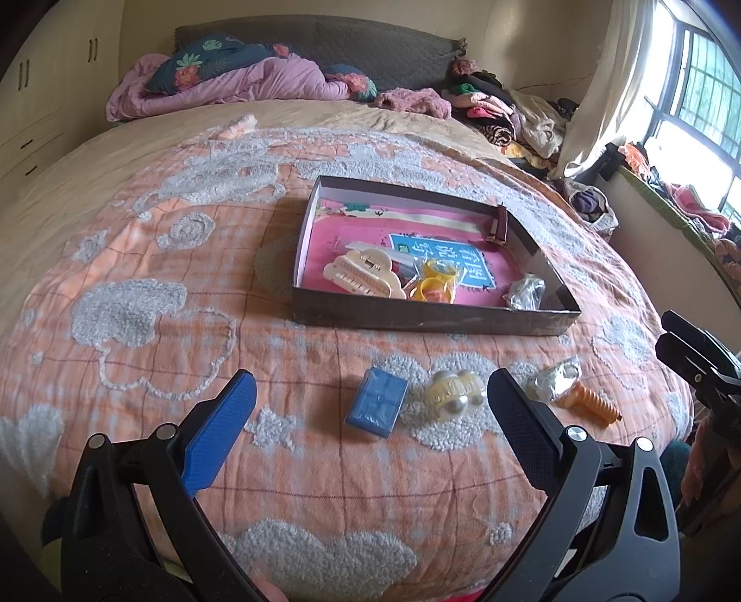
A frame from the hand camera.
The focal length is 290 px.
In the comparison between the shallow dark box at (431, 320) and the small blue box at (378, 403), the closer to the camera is the small blue box.
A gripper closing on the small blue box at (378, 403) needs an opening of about 31 mm.
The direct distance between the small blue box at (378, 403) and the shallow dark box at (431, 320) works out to 90 mm.
